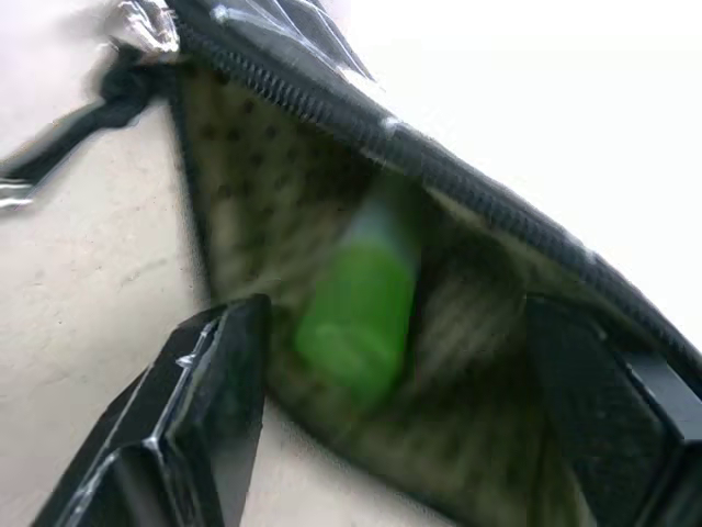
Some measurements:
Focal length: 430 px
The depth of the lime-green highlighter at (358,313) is 9.9 cm.
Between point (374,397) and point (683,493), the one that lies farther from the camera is point (374,397).
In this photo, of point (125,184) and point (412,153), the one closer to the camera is point (412,153).
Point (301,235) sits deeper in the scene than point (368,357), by 2.1 cm.
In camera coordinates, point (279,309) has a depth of 10.6 cm.
